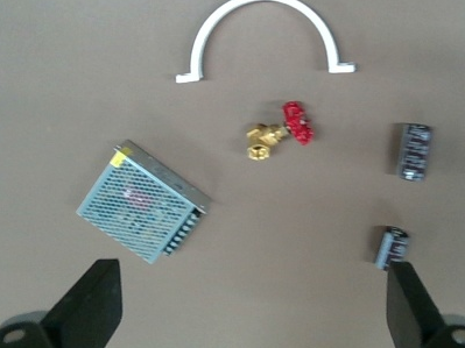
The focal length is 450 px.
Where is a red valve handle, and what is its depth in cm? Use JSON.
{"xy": [297, 122], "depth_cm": 49.3}
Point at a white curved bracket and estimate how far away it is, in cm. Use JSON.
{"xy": [337, 66], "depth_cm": 49.5}
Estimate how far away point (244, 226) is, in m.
0.569
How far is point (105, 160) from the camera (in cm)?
56.1
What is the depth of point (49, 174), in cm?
56.9
